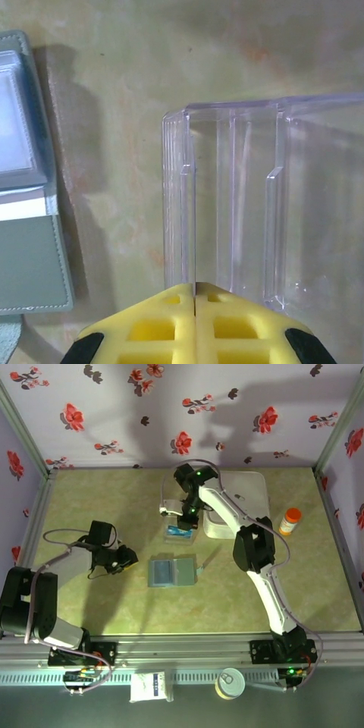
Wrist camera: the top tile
What's the as-the-crow-flies distance from the point at (59, 18) to the point at (52, 265)? [mm] No need to be exact. Say it as you would aloud.
Answer:
one hundred thirty-eight millimetres
how far the point at (334, 107) from the point at (313, 202)
[mm] No need to be exact. Say it as you would aloud.
Answer:
fifty millimetres
Let me know the depth of the point at (59, 18). [mm] No need to be exact. Say it as you would aloud.
Answer:
one hundred sixty-one millimetres
The point at (334, 107) is how far from the camera? [mm] No need to be exact. Say it as you would aloud.
Answer:
one hundred forty-eight millimetres
Tell me the distance between the camera and the point at (52, 265). [mm] No need to be exact. Say it as you would aloud.
Answer:
one hundred seventy-two millimetres
distance from camera to the point at (128, 183)? [mm] No need to be exact. Say it as you would aloud.
Answer:
one hundred sixty-eight millimetres
Report the depth value at the point at (313, 202). [mm] No need to be exact. Say it as you would aloud.
Answer:
one hundred fifty-six millimetres
Please report the distance between the lens and the point at (133, 106). [mm] No need to be exact. Say it as you would aloud.
Answer:
one hundred sixty-two millimetres
